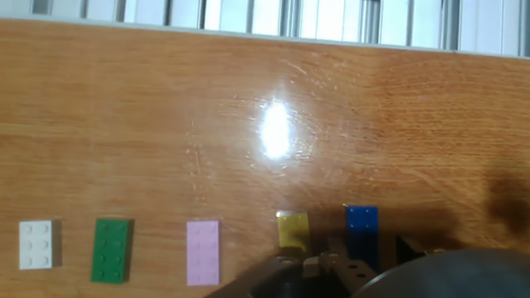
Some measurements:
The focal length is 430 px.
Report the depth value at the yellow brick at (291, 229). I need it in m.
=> 0.228 m.
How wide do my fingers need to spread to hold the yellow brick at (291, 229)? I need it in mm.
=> 16 mm.
